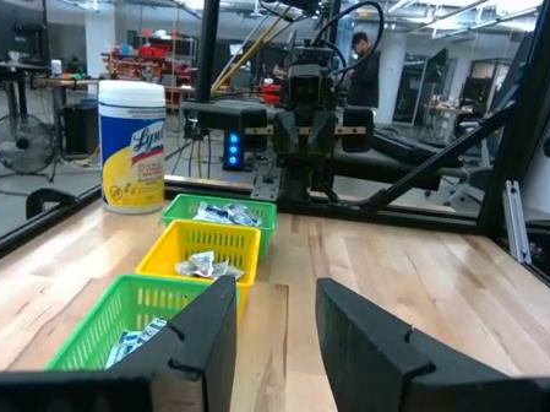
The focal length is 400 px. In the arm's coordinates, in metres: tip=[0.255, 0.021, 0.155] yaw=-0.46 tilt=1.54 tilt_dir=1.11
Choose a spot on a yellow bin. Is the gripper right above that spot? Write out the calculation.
Yellow bin: pixel (189, 237)
Spot straight below the gripper: below the picture
Gap right in the picture ≈ -0.071 m
Gap up in the picture ≈ 0.387 m
Picture right, in the arm's axes = (cos(yaw), sin(yaw)) = (cos(-0.46), sin(-0.46)) = (0.896, -0.444)
Picture up, in the arm's axes = (-sin(yaw), cos(yaw)) = (0.444, 0.896)
Move = gap right · picture right + gap up · picture up = -0.071 · (0.896, -0.444) + 0.387 · (0.444, 0.896) = (0.108, 0.378) m
Target = tip + move = (0.255, 0.021) + (0.108, 0.378) = (0.363, 0.399) m
Distance to move = √(0.108² + 0.378²) = 0.393 m
Lined up (within 0.02 m)? 0.393 ≥ 0.02, so no
